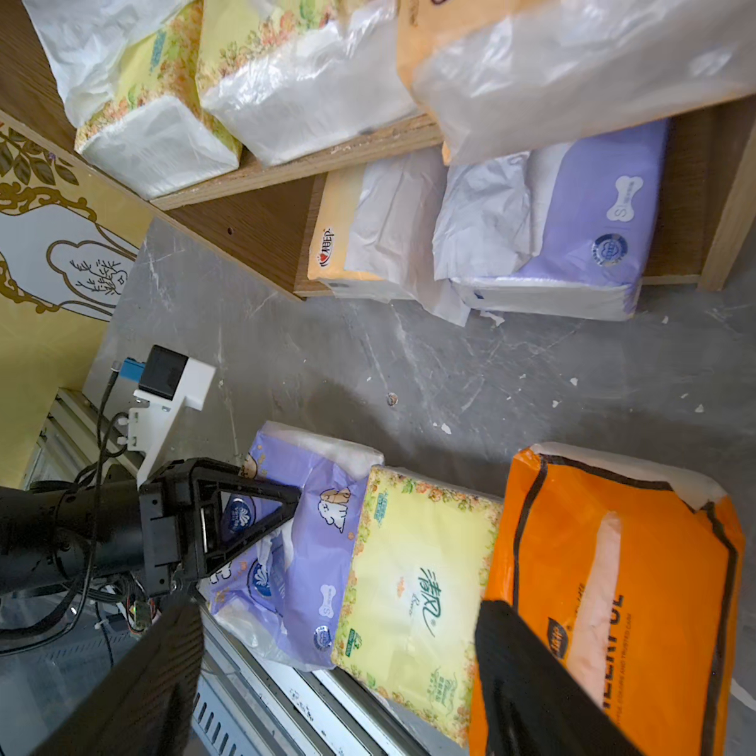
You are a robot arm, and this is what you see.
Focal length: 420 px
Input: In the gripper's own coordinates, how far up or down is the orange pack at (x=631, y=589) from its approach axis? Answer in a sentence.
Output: The gripper's vertical error to the orange pack at (x=631, y=589), expressed in its own frame, is 7 cm down.
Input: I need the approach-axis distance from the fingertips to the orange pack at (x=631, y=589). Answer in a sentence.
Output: Ignoring sideways offset, the orange pack at (x=631, y=589) is ahead of the fingertips along the gripper's axis by 6 cm.
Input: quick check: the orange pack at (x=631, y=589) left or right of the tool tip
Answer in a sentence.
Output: With respect to the fingers, the orange pack at (x=631, y=589) is located on the right.
